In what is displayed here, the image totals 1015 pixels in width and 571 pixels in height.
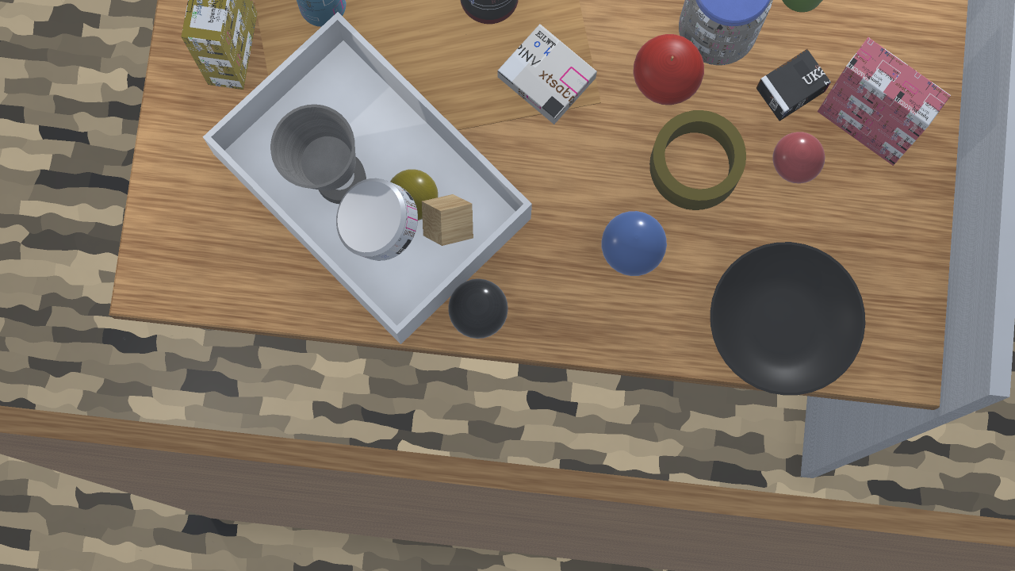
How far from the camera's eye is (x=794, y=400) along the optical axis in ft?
9.425

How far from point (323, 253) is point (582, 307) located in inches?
11.46

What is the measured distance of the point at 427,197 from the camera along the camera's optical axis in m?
1.935

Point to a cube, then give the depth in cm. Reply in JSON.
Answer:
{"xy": [447, 220], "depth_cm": 190.9}

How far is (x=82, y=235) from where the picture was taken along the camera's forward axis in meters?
2.916

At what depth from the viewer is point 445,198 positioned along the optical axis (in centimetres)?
193.8

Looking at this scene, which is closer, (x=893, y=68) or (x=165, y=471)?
(x=165, y=471)

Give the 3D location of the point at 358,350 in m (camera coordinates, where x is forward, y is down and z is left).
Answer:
(2.885, 0.104, 0.239)

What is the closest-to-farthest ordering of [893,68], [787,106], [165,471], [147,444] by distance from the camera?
[147,444] → [165,471] → [893,68] → [787,106]

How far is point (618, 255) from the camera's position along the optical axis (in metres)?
1.919

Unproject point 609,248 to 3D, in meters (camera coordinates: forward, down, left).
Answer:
(1.925, -0.040, -0.109)

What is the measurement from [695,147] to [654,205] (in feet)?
0.269

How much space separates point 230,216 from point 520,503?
633 mm

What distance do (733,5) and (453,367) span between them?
44.70 inches

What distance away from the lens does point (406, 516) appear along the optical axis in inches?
78.31

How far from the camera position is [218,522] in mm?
2835

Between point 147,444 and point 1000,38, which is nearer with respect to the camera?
point 147,444

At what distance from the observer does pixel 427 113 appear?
194.7 cm
